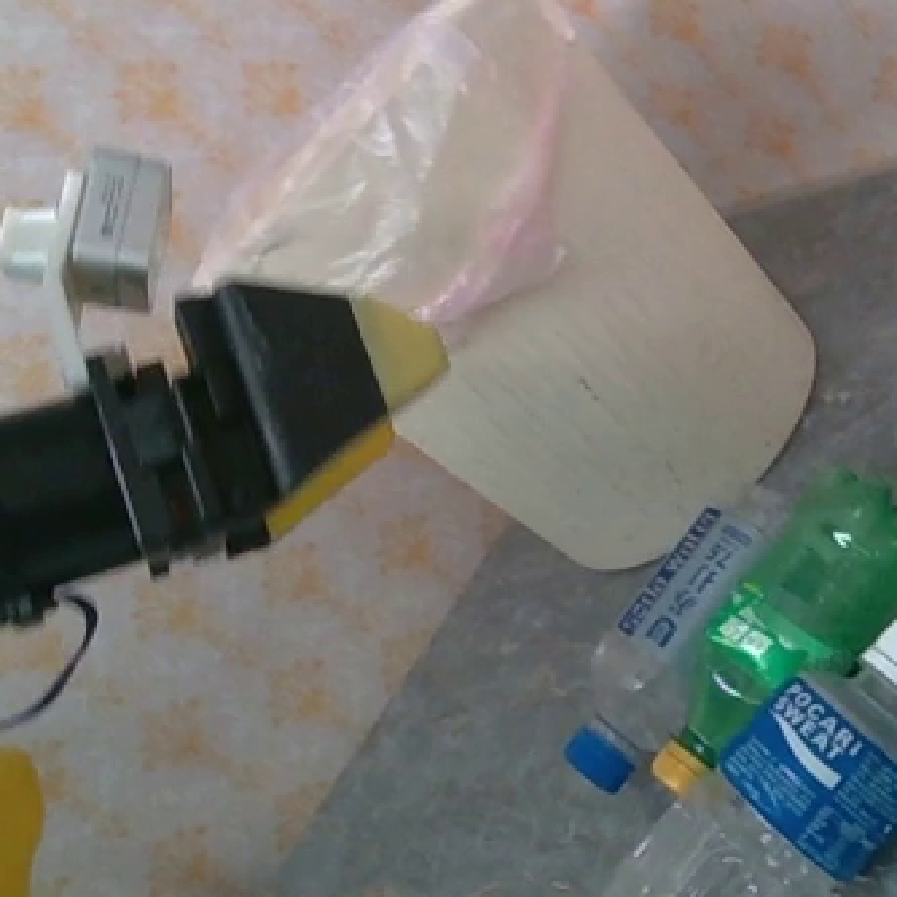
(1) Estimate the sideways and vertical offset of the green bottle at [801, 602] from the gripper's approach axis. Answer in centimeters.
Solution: Right 9.6 cm, then down 19.2 cm.
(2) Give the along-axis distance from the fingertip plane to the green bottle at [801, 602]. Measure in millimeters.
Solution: 287 mm.
